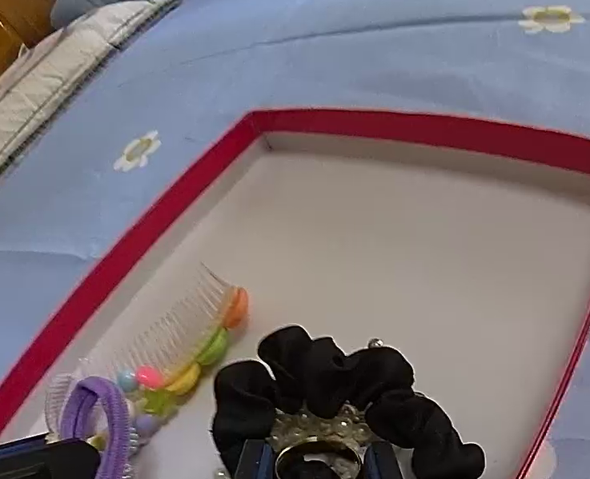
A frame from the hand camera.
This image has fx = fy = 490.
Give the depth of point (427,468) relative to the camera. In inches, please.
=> about 4.5 in
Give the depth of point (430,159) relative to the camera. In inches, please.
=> about 8.9 in
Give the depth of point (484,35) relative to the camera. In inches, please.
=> about 11.5 in
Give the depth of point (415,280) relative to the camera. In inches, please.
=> about 7.2 in
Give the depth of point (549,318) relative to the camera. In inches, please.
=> about 5.9 in
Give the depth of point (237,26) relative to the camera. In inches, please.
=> about 19.2 in
